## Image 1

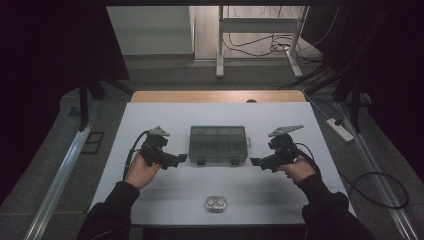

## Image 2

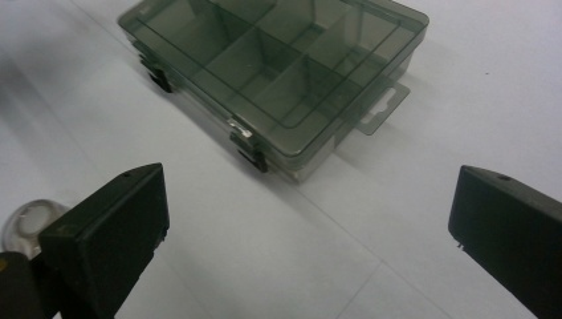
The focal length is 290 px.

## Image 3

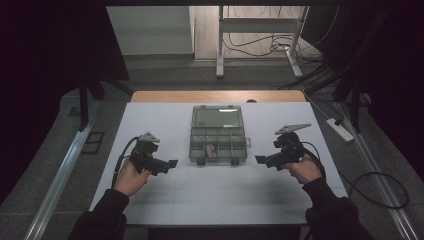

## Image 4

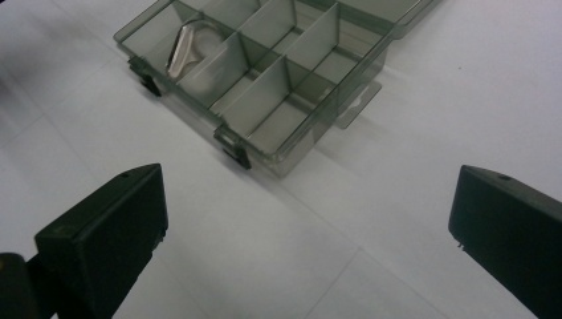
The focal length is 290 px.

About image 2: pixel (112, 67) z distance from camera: 28.1 cm
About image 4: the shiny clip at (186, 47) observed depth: 23.0 cm
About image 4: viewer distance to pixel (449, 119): 20.4 cm
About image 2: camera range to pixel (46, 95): 27.8 cm
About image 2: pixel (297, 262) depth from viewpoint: 17.5 cm
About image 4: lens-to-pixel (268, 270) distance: 18.1 cm
